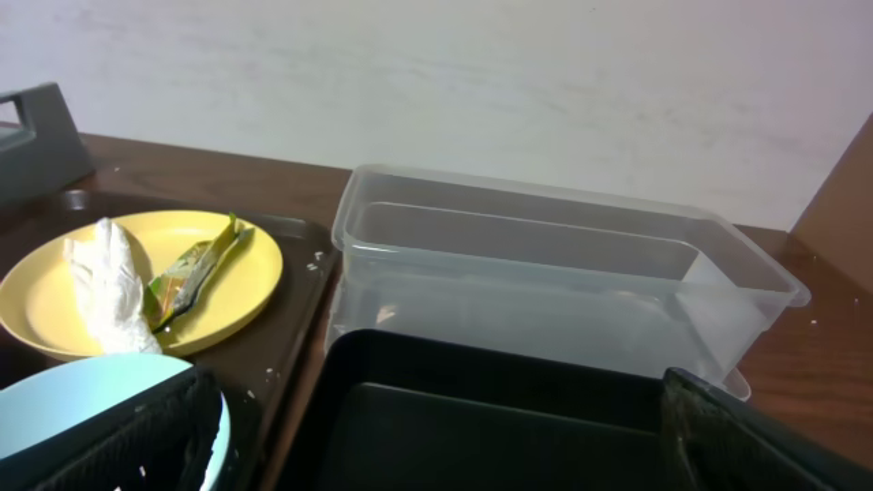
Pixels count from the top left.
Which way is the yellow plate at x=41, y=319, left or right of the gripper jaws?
Pretty sure it's left.
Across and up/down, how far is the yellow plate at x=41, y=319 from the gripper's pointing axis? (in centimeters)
Go 26.8 centimeters left and 10.1 centimeters down.
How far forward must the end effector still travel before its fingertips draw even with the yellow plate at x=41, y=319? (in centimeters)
Around 17.7 centimeters forward.
